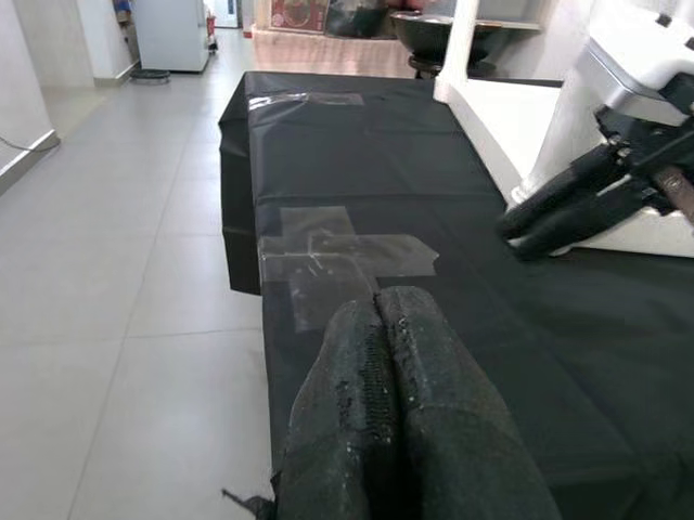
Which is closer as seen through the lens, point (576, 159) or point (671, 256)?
point (576, 159)

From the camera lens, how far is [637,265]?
13.95 inches

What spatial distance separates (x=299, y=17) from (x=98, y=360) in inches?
42.29

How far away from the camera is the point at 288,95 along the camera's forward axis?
0.695 m

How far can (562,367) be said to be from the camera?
0.854 ft

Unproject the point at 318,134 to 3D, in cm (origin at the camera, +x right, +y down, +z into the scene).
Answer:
(-4.3, -17.7, 55.5)

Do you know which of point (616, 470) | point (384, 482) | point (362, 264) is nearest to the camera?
point (384, 482)

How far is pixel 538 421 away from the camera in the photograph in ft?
0.750

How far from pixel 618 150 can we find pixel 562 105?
3.49 inches

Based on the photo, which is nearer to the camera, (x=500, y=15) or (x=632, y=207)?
(x=632, y=207)

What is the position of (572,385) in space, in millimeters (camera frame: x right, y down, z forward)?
(123, 61, 251)

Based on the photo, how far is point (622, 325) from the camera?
0.970ft

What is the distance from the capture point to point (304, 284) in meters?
0.302

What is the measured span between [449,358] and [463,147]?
0.530 meters

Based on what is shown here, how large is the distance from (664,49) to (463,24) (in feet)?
1.760

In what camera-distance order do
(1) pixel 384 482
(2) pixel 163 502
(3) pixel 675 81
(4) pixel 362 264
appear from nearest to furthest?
(1) pixel 384 482
(3) pixel 675 81
(4) pixel 362 264
(2) pixel 163 502

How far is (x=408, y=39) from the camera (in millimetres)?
1165

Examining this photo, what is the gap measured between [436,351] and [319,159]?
0.441 metres

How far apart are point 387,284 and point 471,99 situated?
1.390ft

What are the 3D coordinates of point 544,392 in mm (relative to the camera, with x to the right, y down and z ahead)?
(105, 64, 245)

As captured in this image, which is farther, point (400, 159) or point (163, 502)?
point (163, 502)

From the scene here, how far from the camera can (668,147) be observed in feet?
0.625

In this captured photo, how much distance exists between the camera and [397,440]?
0.061 m
